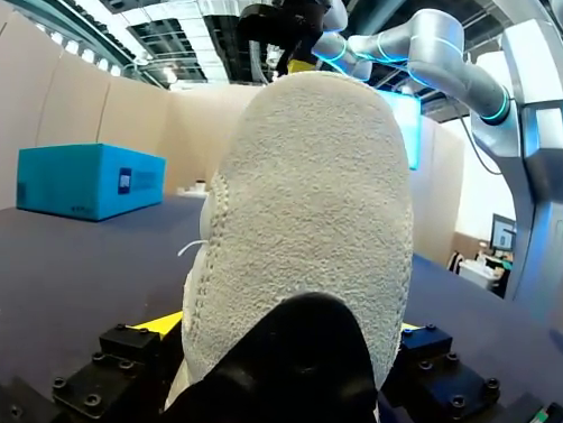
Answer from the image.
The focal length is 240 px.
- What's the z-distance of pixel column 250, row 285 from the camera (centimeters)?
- approx. 5.3 centimeters
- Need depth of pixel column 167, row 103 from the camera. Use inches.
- approx. 92.4 inches
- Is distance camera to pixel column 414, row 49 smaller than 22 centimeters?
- no
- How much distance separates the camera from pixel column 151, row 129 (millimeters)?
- approx. 2261 millimeters
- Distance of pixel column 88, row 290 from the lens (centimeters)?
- approx. 13.8 centimeters
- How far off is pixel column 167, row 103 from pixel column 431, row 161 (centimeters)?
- approx. 303.4 centimeters
